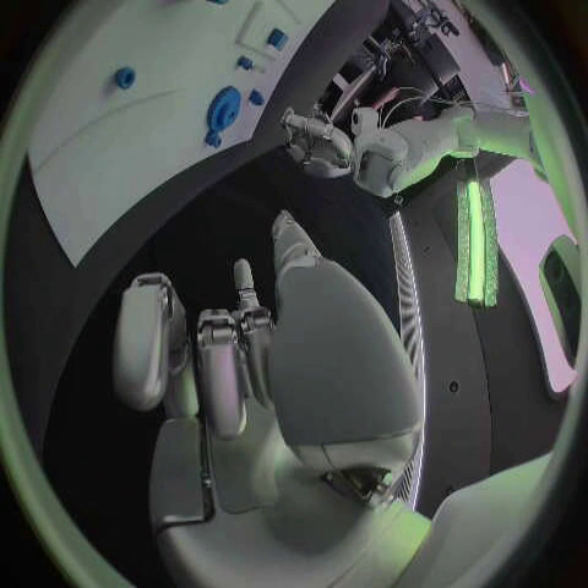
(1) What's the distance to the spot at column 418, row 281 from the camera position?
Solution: 143.3 cm
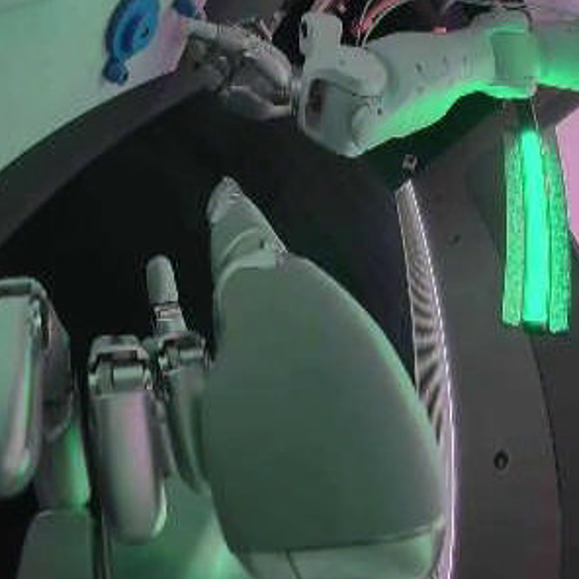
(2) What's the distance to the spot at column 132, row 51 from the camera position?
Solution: 17.7 cm
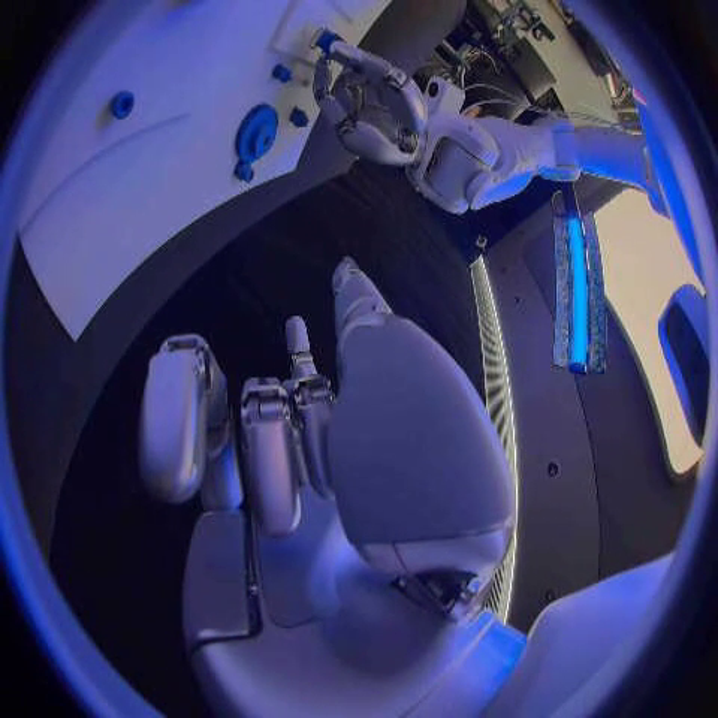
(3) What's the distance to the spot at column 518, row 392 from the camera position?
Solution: 120.0 cm
